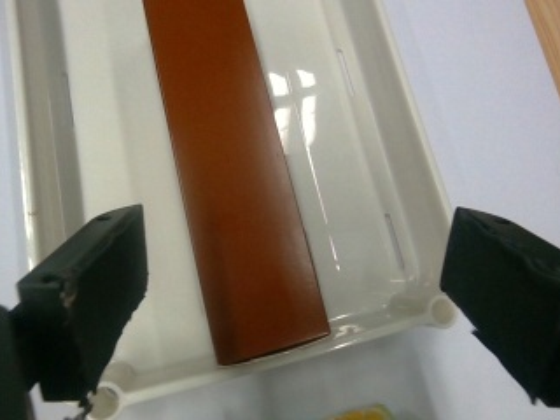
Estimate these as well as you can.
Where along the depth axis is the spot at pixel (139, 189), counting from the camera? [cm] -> 20.7
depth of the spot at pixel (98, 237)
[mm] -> 74
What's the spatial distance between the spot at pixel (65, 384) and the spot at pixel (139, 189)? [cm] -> 15.4
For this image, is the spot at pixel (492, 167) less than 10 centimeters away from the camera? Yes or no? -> No.
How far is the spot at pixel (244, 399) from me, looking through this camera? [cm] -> 19.8
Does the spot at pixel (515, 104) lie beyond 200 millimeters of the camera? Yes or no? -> Yes.
